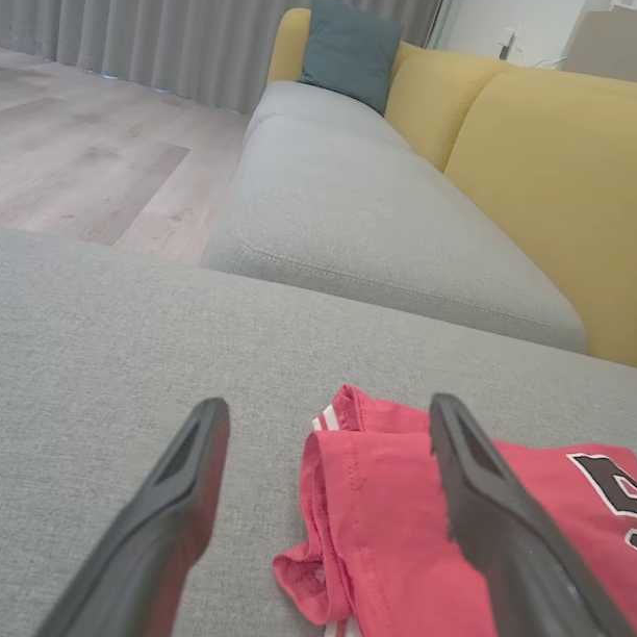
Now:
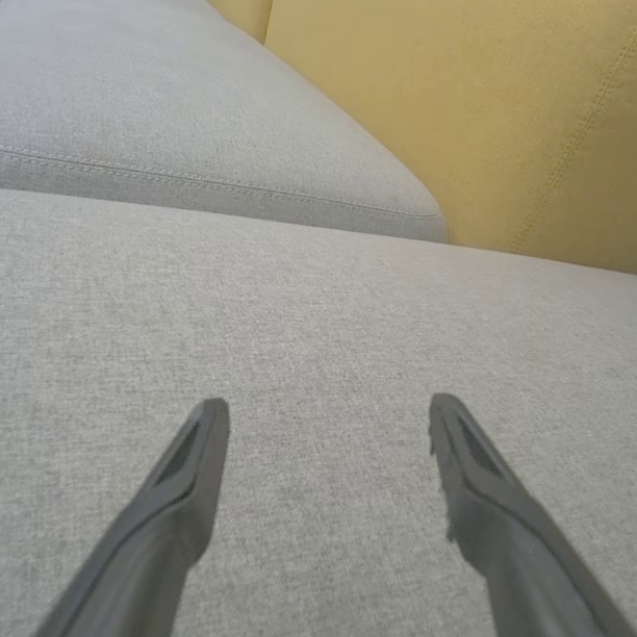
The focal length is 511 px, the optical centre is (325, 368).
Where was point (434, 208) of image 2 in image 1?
[577, 325]
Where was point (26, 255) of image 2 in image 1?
[321, 328]
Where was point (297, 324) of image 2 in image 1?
[467, 387]
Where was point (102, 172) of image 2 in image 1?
[333, 276]
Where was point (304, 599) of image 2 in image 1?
hidden
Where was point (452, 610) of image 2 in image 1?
hidden
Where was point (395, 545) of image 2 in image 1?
hidden
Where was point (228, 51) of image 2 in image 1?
[419, 185]
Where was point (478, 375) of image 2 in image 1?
[581, 437]
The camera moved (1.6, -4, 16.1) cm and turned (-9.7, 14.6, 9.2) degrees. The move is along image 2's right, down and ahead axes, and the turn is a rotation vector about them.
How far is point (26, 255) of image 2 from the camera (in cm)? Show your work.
In image 1: (321, 328)
Lens distortion: small
Without the rotation = (321, 328) rotated by (9.7, -14.6, -9.2) degrees = (172, 248)
Disparity in x = 172 − 26 = 146 px
Pixels from centre = 172 − 325 = -153 px
Depth = (focal length × move right − pixels from centre × move ahead) / disparity = (511 × 1.6 − (-153) × 16.1) / 146 = (817.6 − (-2463.3)) / 146 = 3280.9 / 146 = 22.5 cm
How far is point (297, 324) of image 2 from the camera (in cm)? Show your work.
In image 1: (467, 387)
Lens distortion: small
Without the rotation = (467, 387) rotated by (9.7, -14.6, -9.2) degrees = (329, 289)
Disparity in y = 289 − 324 = -35 px
Pixels from centre = 289 − 368 = -79 px
Depth = (focal length × move down − pixels from centre × move ahead) / disparity = (511 × (-4) − (-79) × 16.1) / (-35) = (-2044 − (-1271.9)) / (-35) = -772.1 / (-35) = 22.1 cm
